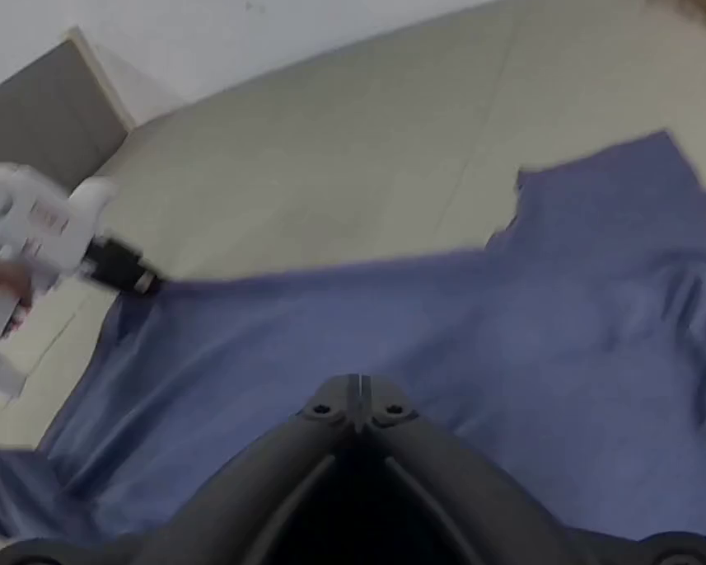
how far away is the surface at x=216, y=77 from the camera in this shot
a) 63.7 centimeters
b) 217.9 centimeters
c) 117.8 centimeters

c) 117.8 centimeters

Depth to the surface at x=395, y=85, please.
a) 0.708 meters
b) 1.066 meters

a) 0.708 meters

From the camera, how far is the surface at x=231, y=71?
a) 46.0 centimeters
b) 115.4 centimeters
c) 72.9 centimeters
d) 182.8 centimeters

b) 115.4 centimeters

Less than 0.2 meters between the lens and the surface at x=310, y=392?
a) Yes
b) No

b) No

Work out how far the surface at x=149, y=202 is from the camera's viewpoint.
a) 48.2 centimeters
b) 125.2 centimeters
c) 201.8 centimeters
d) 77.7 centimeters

d) 77.7 centimeters

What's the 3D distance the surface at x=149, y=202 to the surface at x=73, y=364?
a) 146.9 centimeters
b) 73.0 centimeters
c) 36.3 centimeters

c) 36.3 centimeters

